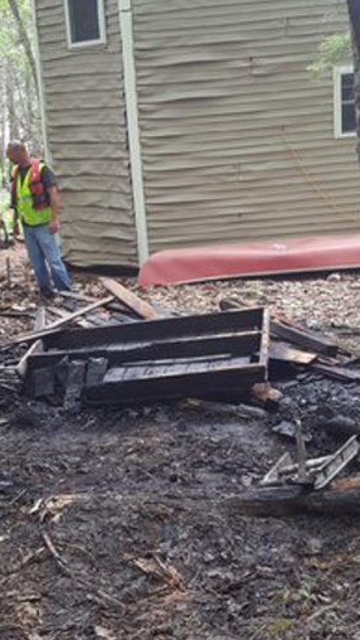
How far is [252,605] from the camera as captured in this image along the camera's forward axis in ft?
14.8

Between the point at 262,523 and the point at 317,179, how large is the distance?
30.8 feet

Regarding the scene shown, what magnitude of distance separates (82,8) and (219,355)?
842 cm

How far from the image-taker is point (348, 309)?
10564 millimetres

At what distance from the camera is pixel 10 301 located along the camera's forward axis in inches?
446

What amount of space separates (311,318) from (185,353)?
2.51 metres

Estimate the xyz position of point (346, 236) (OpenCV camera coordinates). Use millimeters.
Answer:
(2695, -1344, 13839)

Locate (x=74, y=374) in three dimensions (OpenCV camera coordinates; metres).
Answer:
(-1.00, 0.52, 8.01)

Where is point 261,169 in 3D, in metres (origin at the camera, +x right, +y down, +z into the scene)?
(1.31, -2.42, 13.82)

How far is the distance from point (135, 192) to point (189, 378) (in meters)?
6.89

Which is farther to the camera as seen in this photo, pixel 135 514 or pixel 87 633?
pixel 135 514

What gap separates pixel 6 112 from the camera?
47.0 meters

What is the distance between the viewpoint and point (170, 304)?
11625 millimetres

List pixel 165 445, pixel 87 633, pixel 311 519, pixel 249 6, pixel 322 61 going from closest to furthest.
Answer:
pixel 87 633 → pixel 311 519 → pixel 165 445 → pixel 322 61 → pixel 249 6

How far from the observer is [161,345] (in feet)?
26.8

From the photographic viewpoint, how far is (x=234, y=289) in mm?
12398

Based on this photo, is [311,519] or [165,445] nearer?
[311,519]

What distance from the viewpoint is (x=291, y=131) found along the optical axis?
13728 millimetres

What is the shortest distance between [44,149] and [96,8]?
2555mm

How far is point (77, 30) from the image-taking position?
1431cm

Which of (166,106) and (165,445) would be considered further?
(166,106)

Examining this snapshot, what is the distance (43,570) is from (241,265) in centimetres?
858

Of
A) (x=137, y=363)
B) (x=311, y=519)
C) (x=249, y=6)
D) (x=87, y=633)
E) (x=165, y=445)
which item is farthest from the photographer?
(x=249, y=6)
